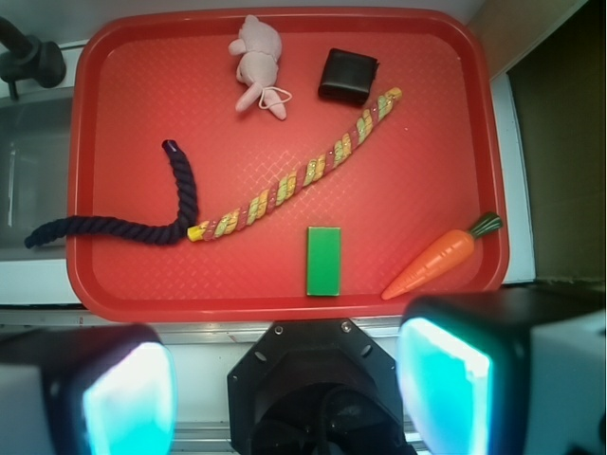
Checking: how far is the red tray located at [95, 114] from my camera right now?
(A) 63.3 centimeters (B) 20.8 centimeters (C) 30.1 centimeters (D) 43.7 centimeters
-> C
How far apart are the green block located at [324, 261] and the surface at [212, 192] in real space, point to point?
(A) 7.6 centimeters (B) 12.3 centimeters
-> B
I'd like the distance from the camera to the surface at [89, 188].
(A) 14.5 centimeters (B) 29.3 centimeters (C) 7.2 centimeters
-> B
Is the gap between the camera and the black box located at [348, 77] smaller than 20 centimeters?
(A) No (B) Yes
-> A
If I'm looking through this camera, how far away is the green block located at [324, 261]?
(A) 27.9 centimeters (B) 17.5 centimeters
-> A
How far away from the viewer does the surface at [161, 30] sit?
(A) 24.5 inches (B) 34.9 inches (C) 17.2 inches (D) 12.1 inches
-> D
